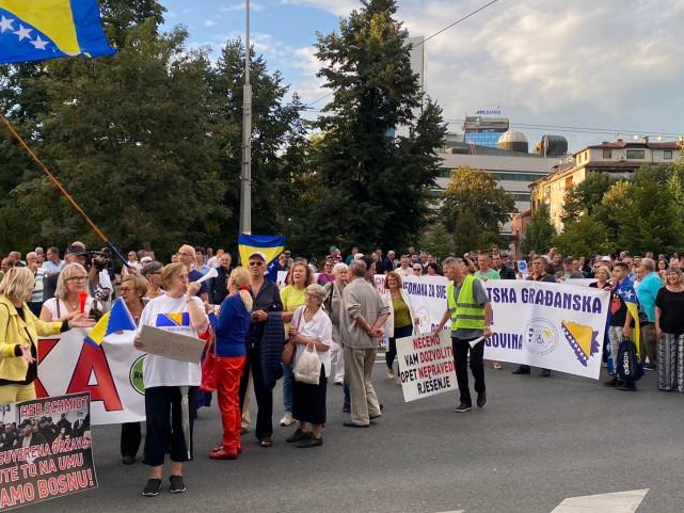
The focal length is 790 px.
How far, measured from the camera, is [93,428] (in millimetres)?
8576

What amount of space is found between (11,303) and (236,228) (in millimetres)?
36194

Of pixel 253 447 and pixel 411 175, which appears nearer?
pixel 253 447

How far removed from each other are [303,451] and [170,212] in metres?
18.8

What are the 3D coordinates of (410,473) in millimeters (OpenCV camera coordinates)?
(588, 1875, 6975)

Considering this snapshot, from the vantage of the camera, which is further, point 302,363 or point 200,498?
point 302,363

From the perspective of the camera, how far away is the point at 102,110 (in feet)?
80.4

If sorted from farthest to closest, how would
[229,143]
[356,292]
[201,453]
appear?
[229,143], [356,292], [201,453]

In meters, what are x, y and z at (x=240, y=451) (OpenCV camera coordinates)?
(-0.99, 1.90, 7.75)

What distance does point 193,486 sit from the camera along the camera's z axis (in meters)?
6.51

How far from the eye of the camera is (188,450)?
7298 mm

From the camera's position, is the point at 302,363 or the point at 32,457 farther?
the point at 302,363

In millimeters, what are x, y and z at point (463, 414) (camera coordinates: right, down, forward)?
(1461, 1900, 9708)

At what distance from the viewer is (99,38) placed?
10.7 meters

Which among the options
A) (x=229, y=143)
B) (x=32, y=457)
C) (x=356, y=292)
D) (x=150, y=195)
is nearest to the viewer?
(x=32, y=457)

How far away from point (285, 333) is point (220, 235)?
3201 cm

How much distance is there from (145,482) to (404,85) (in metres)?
33.7

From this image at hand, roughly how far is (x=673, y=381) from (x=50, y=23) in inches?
389

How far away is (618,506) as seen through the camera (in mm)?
6027

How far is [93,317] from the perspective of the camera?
8285 mm

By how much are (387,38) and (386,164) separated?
629cm

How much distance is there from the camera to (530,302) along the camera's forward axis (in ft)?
43.9

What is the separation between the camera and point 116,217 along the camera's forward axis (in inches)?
976
